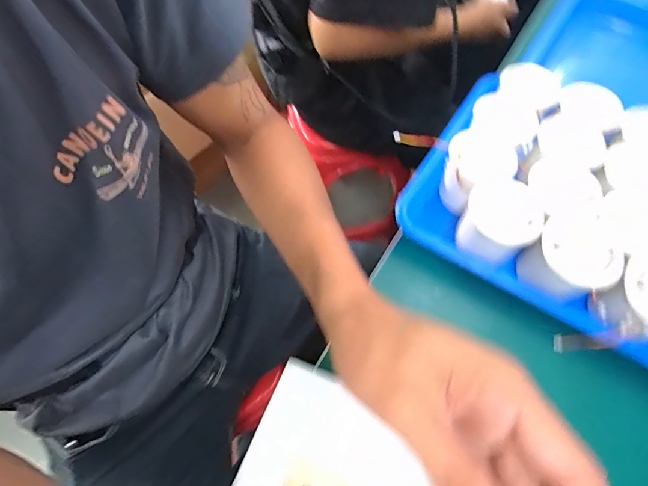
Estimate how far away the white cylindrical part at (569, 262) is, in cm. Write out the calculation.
Endpoints: (516, 260), (624, 260)
Real span ≈ 8.6 cm
Span in the image = 624 − 516 = 108 px
Focal length ≈ 370 px
Distance from the camera = focal length × real span / span in the image = 370 × 8.6 / 108 = 29.5 cm
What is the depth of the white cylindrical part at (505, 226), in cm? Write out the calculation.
Endpoints: (458, 222), (544, 222)
Real span ≈ 7.2 cm
Span in the image = 544 − 458 = 86 px
Distance from the camera = focal length × real span / span in the image = 370 × 7.2 / 86 = 31.0 cm
